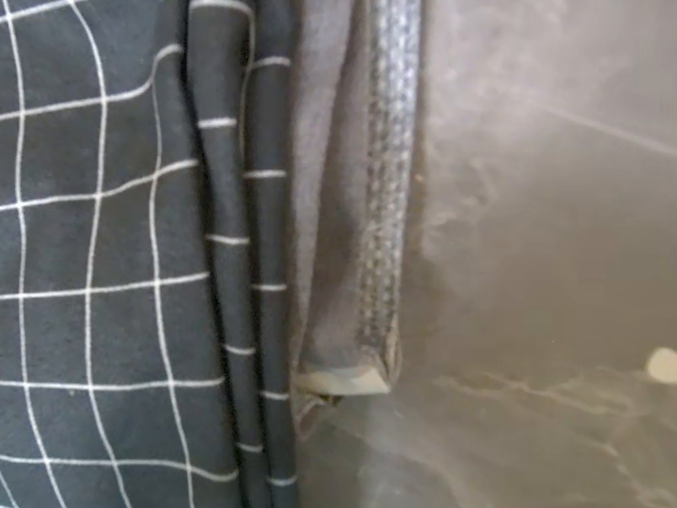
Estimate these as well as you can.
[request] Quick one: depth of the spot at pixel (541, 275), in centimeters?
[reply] 11 centimeters
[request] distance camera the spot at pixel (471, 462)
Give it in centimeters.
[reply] 11 centimeters
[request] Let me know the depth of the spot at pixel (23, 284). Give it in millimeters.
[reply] 104 millimeters
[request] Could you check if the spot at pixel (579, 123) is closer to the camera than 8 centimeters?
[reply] No
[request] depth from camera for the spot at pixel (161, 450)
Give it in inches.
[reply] 4 inches
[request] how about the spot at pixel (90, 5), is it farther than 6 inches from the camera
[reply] No
